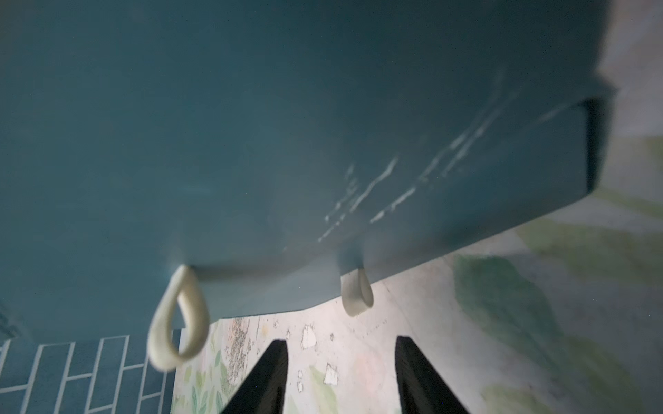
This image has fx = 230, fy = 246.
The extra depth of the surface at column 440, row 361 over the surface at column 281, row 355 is 32 mm.
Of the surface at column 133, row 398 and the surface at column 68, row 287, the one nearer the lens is the surface at column 68, row 287.
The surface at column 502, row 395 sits 98 mm from the camera.
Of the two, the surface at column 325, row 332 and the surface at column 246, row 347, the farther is the surface at column 246, row 347.
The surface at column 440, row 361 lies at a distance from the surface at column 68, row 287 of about 146 mm.
